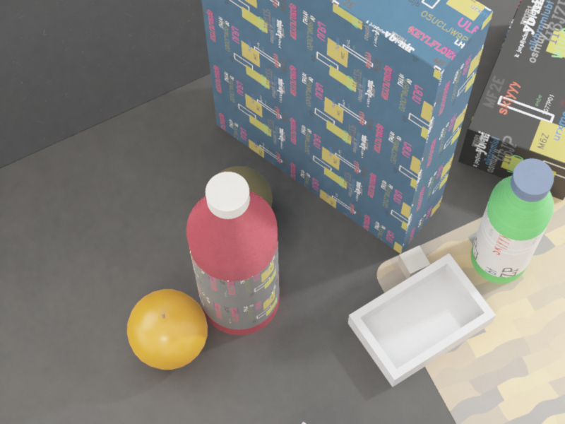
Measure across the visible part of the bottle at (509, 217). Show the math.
Real size ~ 4.8 cm
Edge pixels: (486, 207), (542, 233)
Size in the image = sqrt((542 - 486)**2 + (233 - 207)**2) = 62 px
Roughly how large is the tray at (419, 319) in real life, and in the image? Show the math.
Real size ~ 10.5 cm
Edge pixels: (369, 352), (473, 285)
Size in the image = sqrt((473 - 369)**2 + (352 - 285)**2) = 124 px
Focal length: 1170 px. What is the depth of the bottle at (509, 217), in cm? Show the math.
Distance = focal length * real size / size in the image = 1170 * 4.8 / 62 = 90.6 cm
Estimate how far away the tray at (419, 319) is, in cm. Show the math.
Distance = focal length * real size / size in the image = 1170 * 10.5 / 124 = 99.1 cm
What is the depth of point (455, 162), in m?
1.051
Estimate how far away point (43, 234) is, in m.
1.025
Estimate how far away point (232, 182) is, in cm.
80.8
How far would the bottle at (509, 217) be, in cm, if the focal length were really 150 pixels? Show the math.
Distance = focal length * real size / size in the image = 150 * 4.8 / 62 = 11.6 cm
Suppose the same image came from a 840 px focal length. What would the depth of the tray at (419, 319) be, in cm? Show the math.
Distance = focal length * real size / size in the image = 840 * 10.5 / 124 = 71.1 cm
